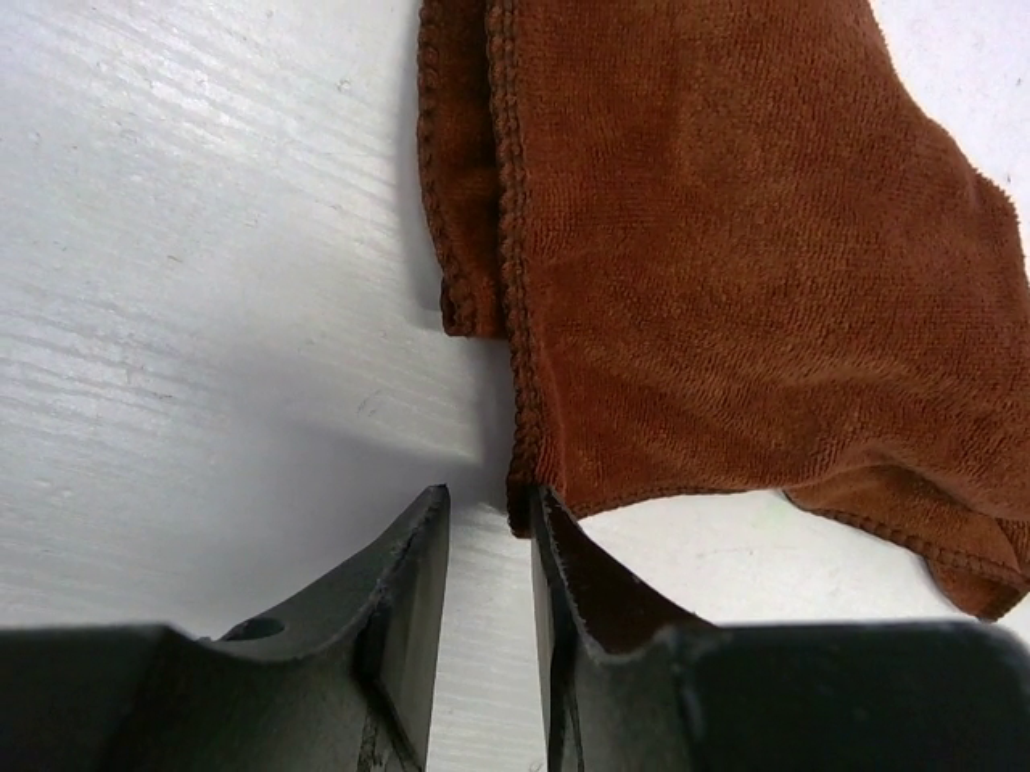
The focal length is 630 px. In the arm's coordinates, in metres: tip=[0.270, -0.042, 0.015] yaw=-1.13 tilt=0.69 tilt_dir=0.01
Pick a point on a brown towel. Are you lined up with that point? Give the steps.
Brown towel: at (749, 277)
Going straight down, the gripper lands at: (482, 484)
Error right in the image ≈ 0.061 m
Error up in the image ≈ 0.051 m
Image right, in the arm's axes = (cos(yaw), sin(yaw)) = (cos(-1.13), sin(-1.13)) = (0.427, -0.904)
Image up, in the arm's axes = (-sin(yaw), cos(yaw)) = (0.904, 0.427)
Move = error right * image right + error up * image up = 0.061 * (0.427, -0.904) + 0.051 * (0.904, 0.427) = (0.072, -0.033) m
Goal = tip + move = (0.270, -0.042) + (0.072, -0.033) = (0.342, -0.075) m
Length of the move = sqrt(0.072^2 + (-0.033)^2) = 0.079 m
Lined up (within 0.02 m)? 0.079 >= 0.02, so no
